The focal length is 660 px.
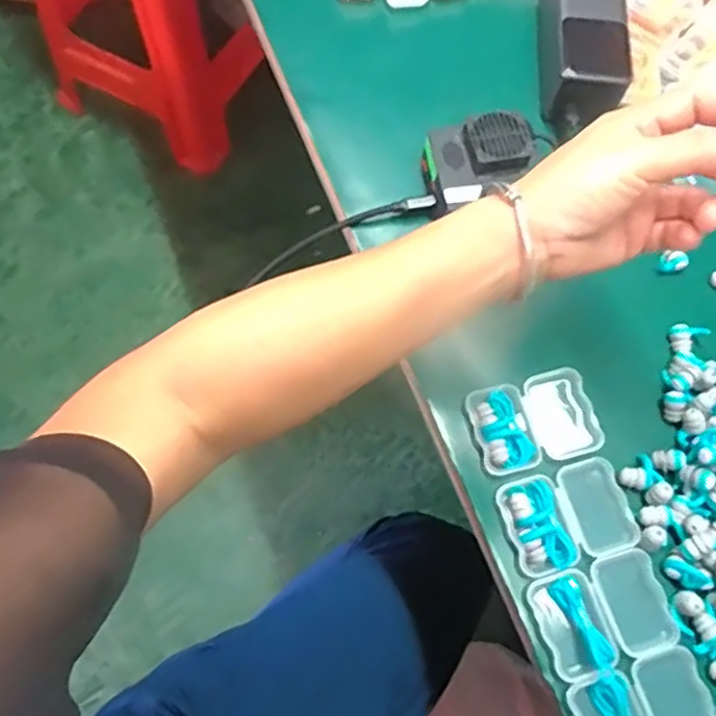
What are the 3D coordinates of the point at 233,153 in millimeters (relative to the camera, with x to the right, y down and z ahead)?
(-253, -417, 1348)

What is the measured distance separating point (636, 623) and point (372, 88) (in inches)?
17.02

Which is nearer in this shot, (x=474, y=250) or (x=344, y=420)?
(x=474, y=250)

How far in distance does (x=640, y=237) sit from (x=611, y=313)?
0.814 ft

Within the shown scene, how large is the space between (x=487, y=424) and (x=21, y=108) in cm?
144.9

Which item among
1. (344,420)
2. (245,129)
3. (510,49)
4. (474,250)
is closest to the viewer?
(474,250)

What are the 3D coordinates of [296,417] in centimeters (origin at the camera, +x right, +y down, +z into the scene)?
(-3.2, 3.1, 34.5)

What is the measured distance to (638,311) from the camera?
0.578 metres

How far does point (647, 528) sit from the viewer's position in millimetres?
393

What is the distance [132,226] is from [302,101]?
89.0 centimetres

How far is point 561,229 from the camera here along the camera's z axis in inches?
12.45

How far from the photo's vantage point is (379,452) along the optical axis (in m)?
1.152

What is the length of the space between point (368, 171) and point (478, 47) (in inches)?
5.93

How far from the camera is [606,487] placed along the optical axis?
412mm

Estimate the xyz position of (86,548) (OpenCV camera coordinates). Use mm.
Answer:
(-109, 77, 266)

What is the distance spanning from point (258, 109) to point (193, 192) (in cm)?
21.9

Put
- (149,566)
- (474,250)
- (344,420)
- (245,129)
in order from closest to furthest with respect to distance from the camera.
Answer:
(474,250) → (149,566) → (344,420) → (245,129)

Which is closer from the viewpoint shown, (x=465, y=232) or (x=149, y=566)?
(x=465, y=232)

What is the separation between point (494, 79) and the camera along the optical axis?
543 millimetres

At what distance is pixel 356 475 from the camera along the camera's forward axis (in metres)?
1.144

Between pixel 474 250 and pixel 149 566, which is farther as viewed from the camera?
pixel 149 566

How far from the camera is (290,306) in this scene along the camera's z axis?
0.324 metres

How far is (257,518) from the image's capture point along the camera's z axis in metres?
1.117
